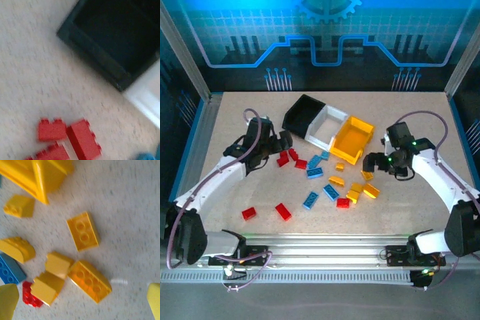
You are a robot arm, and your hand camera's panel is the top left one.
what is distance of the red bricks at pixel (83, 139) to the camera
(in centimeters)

23.5 centimeters

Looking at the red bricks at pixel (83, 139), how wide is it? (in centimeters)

3.1 centimeters

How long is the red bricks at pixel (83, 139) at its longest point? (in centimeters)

4.8 centimeters

